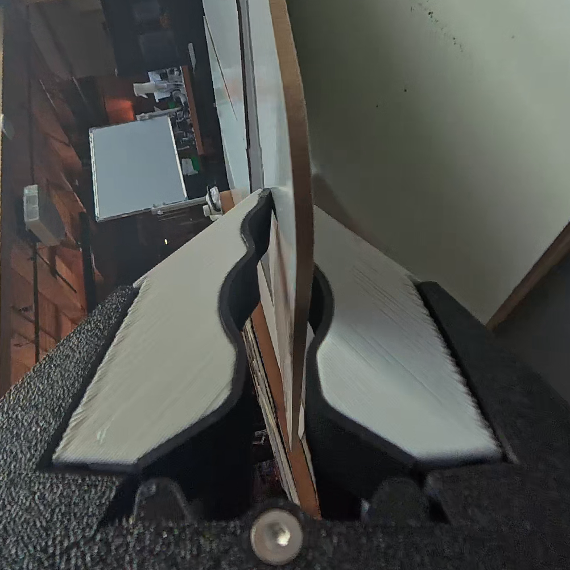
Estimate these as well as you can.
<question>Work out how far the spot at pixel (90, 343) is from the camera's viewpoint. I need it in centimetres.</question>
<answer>8.3 centimetres</answer>
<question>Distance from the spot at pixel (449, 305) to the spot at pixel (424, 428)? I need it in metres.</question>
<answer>0.030 metres</answer>
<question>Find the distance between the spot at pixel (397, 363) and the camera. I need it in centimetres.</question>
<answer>8.0 centimetres</answer>
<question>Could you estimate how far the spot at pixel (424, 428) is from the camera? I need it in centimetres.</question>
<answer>7.1 centimetres</answer>
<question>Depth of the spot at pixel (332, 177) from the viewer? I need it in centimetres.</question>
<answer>23.6 centimetres</answer>
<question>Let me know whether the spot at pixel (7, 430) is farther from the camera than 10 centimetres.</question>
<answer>No</answer>
